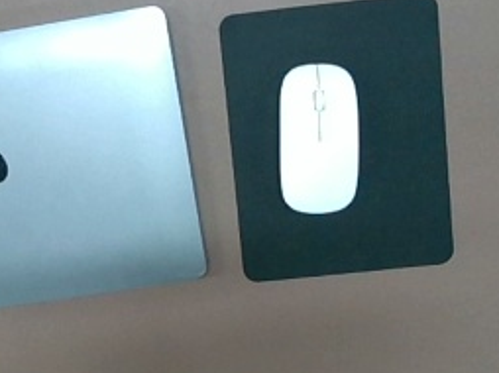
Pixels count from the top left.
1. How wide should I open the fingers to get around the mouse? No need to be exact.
6 centimetres
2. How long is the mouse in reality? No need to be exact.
11 centimetres
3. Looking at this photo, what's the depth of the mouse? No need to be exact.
58 centimetres
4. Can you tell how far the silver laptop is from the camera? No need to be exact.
58 centimetres
